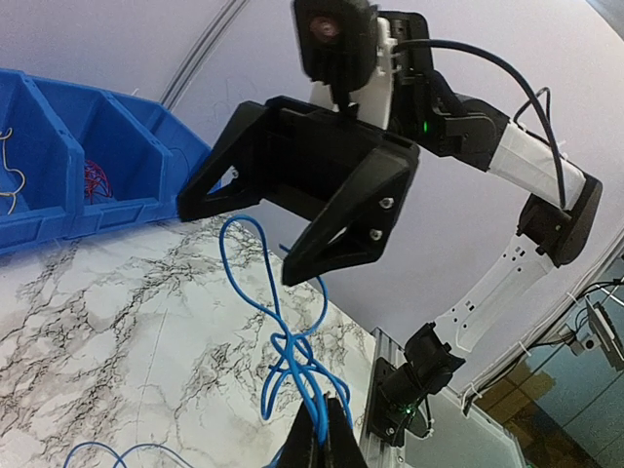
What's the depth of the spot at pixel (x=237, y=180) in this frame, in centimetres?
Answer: 19.5 cm.
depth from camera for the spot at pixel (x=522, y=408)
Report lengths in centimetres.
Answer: 222.3 cm.
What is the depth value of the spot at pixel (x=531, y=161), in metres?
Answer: 0.278 m.
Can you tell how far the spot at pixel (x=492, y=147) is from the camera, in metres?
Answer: 0.252 m.
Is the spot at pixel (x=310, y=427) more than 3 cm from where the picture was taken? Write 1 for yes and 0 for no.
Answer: 1
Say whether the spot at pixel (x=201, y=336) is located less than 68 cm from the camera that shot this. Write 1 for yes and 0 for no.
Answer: 1
